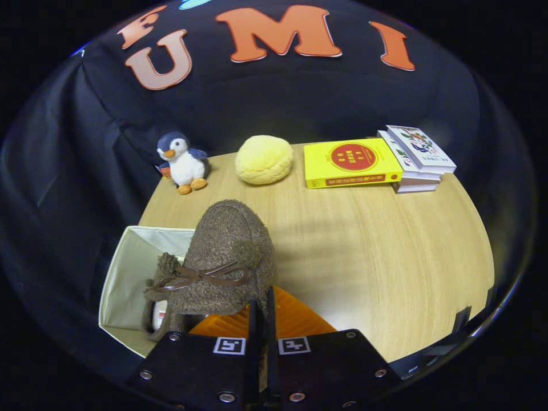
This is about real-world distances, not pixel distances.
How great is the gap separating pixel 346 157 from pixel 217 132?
21.03 inches

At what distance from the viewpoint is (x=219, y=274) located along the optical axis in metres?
0.122

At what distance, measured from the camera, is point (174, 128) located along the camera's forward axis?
71.7 cm

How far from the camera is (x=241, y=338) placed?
0.215 ft

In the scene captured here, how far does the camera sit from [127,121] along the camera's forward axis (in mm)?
664

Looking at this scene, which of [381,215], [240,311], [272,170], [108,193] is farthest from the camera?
[108,193]

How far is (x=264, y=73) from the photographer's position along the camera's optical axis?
485 millimetres

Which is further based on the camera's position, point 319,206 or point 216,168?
point 216,168

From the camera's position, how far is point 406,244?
35.2 centimetres

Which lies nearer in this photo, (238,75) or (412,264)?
(412,264)

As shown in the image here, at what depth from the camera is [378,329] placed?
0.241 metres

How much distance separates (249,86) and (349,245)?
2.132ft

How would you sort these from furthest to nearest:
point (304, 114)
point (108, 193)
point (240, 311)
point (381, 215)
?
point (108, 193) > point (304, 114) > point (381, 215) > point (240, 311)

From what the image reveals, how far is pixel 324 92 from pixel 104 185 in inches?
44.39

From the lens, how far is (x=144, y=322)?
0.839ft

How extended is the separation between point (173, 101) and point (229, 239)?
0.799 metres

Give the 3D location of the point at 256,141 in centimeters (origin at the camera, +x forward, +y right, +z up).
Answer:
(51.2, -5.0, 21.1)

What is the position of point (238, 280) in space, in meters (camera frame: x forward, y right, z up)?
(0.120, -0.024, -0.060)

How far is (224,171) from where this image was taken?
635 mm

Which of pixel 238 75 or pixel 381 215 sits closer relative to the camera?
pixel 381 215

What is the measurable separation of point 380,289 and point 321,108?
0.653 m

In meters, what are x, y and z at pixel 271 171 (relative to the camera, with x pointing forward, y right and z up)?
(0.494, -0.006, 0.104)

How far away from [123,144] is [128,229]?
0.792 metres
